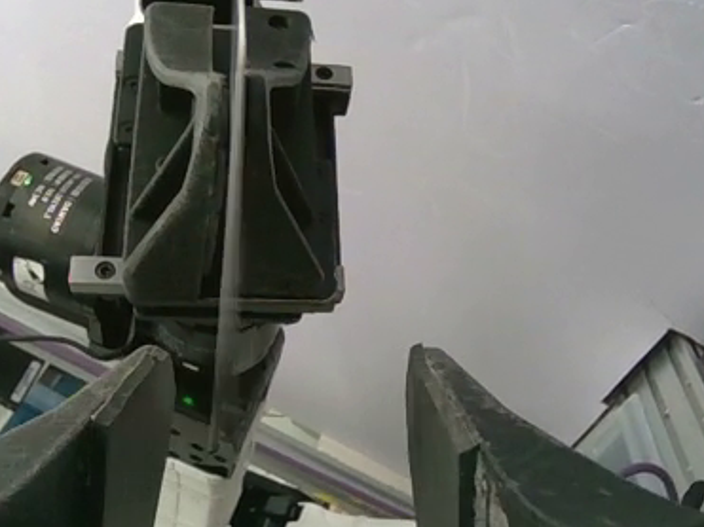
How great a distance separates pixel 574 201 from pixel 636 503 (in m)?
0.626

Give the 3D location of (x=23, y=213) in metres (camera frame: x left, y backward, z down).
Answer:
(0.127, -0.314, -0.019)

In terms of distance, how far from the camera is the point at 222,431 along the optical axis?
0.367 meters

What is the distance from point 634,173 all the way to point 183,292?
522 mm

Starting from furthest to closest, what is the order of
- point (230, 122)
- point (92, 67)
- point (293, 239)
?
point (92, 67) > point (293, 239) > point (230, 122)

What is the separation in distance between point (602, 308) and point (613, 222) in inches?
3.27

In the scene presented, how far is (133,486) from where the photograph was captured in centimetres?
11.6

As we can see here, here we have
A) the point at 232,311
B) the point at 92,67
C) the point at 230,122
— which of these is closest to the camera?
the point at 230,122

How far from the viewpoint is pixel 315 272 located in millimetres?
221

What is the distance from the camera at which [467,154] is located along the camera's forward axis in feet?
2.187

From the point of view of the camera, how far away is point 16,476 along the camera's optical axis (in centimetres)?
8.4

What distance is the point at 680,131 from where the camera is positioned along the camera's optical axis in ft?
2.107

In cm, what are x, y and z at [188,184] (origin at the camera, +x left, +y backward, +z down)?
(3.6, -18.2, -1.7)

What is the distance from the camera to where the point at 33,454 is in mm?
91

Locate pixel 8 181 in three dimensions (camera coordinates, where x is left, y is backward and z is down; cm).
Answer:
(13.5, -31.8, -3.2)

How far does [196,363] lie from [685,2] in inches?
18.14

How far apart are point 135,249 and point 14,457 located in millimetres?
141

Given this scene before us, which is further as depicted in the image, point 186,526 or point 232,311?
point 186,526

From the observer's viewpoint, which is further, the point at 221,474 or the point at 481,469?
the point at 221,474

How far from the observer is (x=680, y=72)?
0.621 m

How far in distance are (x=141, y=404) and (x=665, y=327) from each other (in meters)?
0.679

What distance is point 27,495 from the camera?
0.257 feet

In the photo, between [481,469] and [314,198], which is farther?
[314,198]
